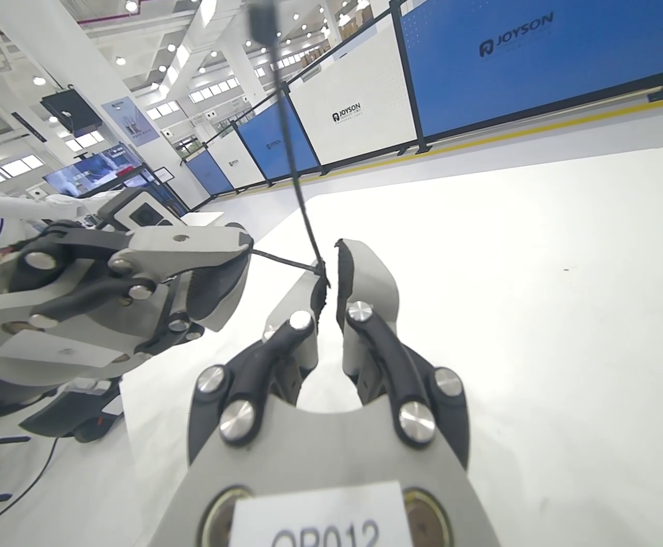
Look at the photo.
camera-to-spot at pixel [511, 57] distance: 157 cm
the spot at pixel [225, 37] depth: 485 cm
measured depth of the spot at pixel [507, 44]: 153 cm
the spot at pixel [500, 114] or the spot at pixel [175, 172] farther away: The spot at pixel [175, 172]
